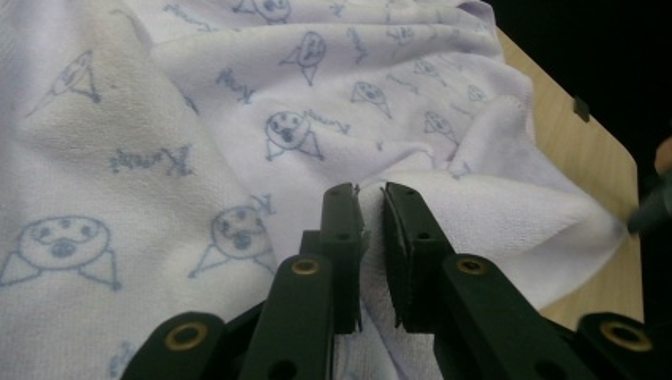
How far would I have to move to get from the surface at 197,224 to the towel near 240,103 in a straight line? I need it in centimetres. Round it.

8

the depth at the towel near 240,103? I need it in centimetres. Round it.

16

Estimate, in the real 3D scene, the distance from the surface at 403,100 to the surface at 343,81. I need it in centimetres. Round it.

4

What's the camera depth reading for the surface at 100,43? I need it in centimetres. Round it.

11

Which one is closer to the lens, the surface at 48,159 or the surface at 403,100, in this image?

surface at 48,159

